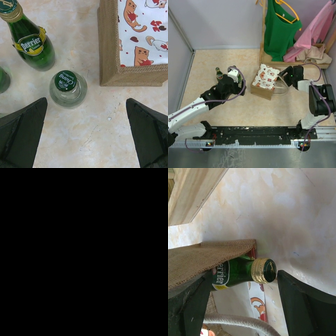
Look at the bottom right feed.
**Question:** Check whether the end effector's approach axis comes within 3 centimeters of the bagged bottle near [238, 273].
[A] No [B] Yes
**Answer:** B

